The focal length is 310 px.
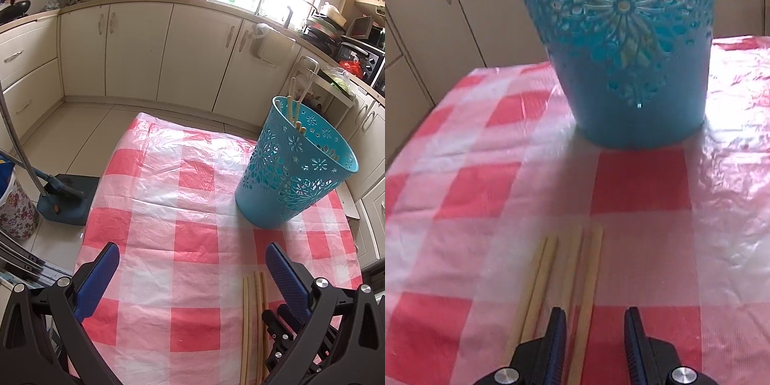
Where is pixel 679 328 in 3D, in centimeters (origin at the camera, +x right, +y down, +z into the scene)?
(4.2, 5.5, 11.3)

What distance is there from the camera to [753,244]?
5.15 inches

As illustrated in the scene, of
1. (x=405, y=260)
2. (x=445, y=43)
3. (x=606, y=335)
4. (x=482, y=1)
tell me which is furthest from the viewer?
(x=445, y=43)

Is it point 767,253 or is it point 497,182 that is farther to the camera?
point 497,182

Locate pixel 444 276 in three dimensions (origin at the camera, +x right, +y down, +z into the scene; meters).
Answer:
(-0.078, 0.046, 0.163)

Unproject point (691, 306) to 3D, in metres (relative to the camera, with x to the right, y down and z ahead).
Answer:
(0.049, 0.048, 0.119)

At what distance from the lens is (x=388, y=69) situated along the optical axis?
3.604 feet

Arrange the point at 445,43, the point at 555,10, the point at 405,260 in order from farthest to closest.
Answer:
1. the point at 445,43
2. the point at 405,260
3. the point at 555,10

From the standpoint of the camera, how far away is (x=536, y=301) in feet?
0.46

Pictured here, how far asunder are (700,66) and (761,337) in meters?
0.15

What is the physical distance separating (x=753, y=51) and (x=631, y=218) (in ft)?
0.86

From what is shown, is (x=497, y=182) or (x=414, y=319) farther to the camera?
(x=497, y=182)

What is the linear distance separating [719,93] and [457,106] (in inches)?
10.52

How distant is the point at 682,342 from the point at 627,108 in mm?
131

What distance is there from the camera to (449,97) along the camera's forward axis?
0.35 m

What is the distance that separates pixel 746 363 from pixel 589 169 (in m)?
0.14

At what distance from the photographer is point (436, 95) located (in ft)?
4.46

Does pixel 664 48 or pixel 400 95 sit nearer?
pixel 664 48

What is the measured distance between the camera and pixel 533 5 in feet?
0.50

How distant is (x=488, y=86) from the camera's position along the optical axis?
0.34m

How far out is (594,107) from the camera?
18.9cm

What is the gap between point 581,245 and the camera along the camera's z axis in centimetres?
15.6

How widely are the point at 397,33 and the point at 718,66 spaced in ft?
4.63
